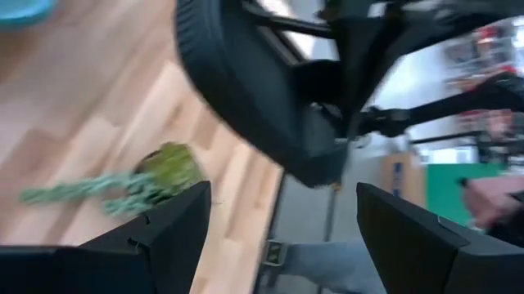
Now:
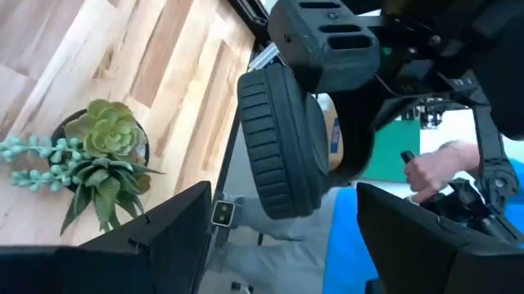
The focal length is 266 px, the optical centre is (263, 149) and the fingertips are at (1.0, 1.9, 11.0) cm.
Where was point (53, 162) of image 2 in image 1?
[131, 193]
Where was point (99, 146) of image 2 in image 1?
[166, 180]
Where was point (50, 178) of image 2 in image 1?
[128, 205]
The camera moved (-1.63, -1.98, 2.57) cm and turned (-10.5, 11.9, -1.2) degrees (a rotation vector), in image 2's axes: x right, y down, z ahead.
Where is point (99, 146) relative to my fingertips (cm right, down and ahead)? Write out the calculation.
In image 1: (166, 180)
Lens distortion: small
Corrected for the turn = (166, 180) rotated by (10.5, -11.9, 1.2) degrees = (97, 129)
Parallax in y = 129 − 146 = -17 px
Pixels from centre = 129 − 149 = -20 px
Depth = (focal length × move down − pixels from centre × move ahead) / parallax = (266 × (-1.98) − (-20) × 2.57) / (-17) = (-526.68 − (-51.4)) / (-17) = -475.28 / (-17) = 28.0 cm
Right of the camera ≈ -17.5 cm
Down from the camera ≈ -0.3 cm
Offset = (right, down, depth) − fingertips = (-17.5, -0.3, 28.0) − (1.0, 1.9, 11.0) = (-18.5, -2.2, 17.0) cm
Would closing now pinch that exact spot? no
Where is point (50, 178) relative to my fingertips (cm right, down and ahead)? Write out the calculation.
In image 1: (128, 205)
Lens distortion: small
Corrected for the turn = (128, 205) rotated by (10.5, -11.9, 1.2) degrees = (52, 156)
Parallax in y = 156 − 178 = -22 px
Pixels from centre = 156 − 149 = 7 px
Depth = (focal length × move down − pixels from centre × move ahead) / parallax = (266 × (-1.98) − 7 × 2.57) / (-22) = (-526.68 − 17.99) / (-22) = -544.67 / (-22) = 24.8 cm
Right of the camera ≈ -20.2 cm
Down from the camera ≈ 2.8 cm
Offset = (right, down, depth) − fingertips = (-20.2, 2.8, 24.8) − (1.0, 1.9, 11.0) = (-21.2, 0.9, 13.8) cm
Would closing now pinch that exact spot? no
